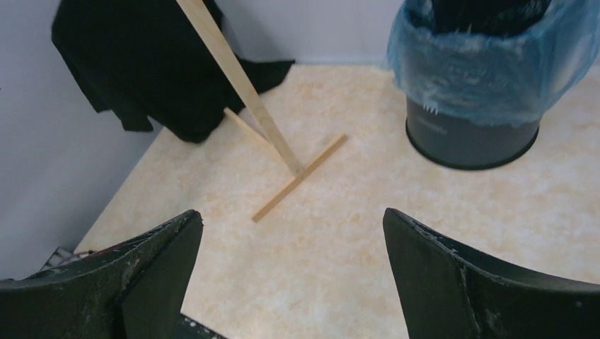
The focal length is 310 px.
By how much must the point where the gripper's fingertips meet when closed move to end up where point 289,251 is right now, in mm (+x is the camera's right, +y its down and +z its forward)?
(-18, 132, 437)

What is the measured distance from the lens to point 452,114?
438 millimetres

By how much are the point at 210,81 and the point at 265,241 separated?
0.530 metres

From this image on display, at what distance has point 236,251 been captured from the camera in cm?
62.3

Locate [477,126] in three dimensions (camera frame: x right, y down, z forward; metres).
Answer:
(0.271, -0.070, 0.463)

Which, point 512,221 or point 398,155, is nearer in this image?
point 512,221

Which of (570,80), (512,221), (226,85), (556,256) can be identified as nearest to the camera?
(570,80)

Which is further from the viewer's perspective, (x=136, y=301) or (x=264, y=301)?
(x=264, y=301)

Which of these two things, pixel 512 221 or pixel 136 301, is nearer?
pixel 136 301

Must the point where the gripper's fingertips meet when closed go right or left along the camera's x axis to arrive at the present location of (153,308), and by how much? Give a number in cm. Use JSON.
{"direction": "left", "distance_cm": 4.3}

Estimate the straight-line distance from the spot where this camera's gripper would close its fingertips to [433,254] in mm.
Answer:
71

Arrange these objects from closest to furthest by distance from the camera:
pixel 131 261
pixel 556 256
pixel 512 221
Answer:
pixel 131 261 < pixel 556 256 < pixel 512 221

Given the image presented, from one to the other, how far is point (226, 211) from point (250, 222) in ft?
0.244

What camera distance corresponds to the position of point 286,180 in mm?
681

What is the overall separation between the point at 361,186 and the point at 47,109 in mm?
759

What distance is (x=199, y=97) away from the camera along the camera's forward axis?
85.8 cm

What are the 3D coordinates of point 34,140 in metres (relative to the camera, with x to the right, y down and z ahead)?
(-0.629, -0.074, 0.714)

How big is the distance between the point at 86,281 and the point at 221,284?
569mm

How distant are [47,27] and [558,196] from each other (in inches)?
42.83

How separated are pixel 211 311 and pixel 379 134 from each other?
492mm

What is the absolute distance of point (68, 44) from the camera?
557 millimetres

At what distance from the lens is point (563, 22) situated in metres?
0.334

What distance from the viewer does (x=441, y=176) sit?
1.866 ft

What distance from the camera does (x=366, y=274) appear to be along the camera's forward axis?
516 millimetres

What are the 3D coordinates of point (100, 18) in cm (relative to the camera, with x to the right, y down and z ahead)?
(-40.5, -31.2, 61.3)

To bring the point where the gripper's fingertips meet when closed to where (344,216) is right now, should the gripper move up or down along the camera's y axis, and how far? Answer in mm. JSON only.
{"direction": "down", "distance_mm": 66}

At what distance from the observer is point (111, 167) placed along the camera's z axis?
0.889 metres
